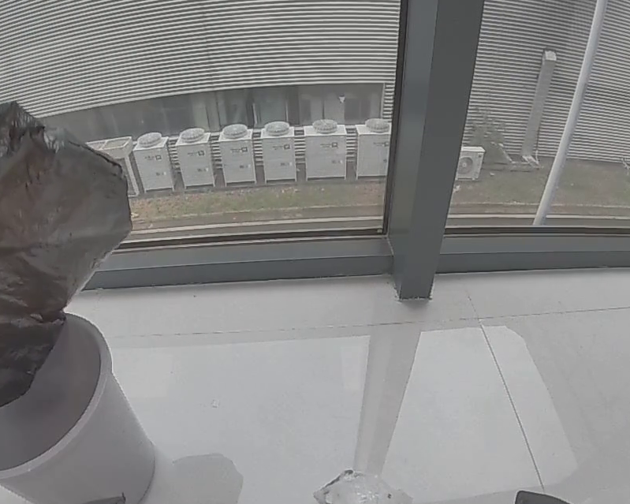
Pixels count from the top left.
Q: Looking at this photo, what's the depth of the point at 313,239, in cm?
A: 90.2 cm
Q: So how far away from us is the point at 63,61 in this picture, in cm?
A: 65.5 cm
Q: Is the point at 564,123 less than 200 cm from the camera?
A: Yes
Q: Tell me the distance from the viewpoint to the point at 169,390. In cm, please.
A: 65.5 cm
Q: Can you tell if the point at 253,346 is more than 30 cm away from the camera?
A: Yes
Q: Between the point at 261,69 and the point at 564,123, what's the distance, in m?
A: 0.619 m
